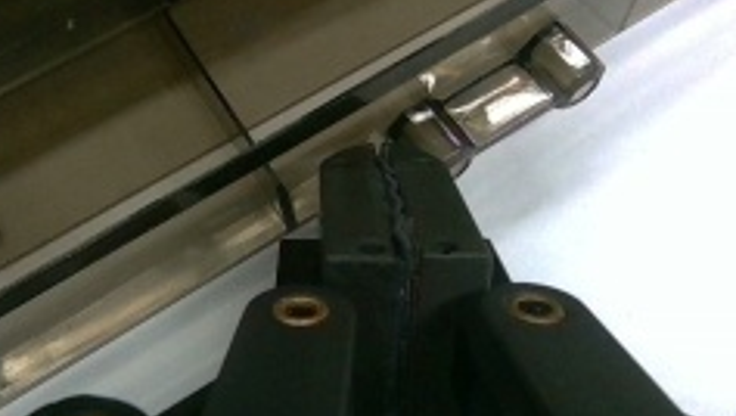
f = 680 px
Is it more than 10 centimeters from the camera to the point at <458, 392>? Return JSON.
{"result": false}
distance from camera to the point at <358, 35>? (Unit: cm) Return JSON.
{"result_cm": 12.8}
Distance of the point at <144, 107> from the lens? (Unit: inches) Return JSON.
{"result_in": 4.6}
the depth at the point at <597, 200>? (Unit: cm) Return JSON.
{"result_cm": 12.0}
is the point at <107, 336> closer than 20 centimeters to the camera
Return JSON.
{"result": true}
